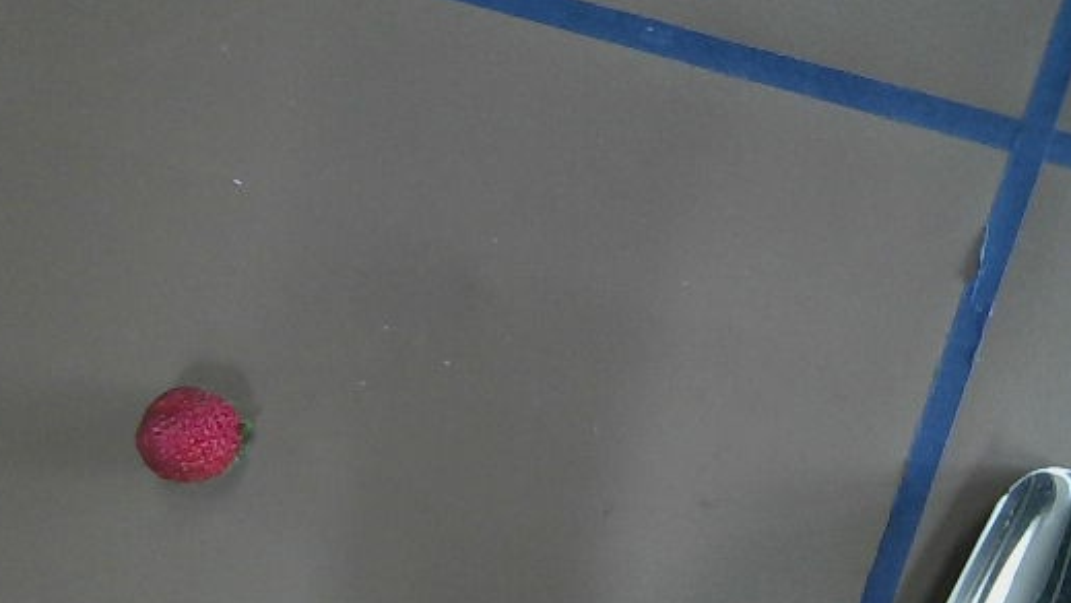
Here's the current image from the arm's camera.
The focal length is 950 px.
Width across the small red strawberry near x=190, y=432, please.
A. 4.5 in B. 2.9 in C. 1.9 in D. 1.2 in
D
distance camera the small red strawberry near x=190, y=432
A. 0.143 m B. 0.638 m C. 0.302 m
C
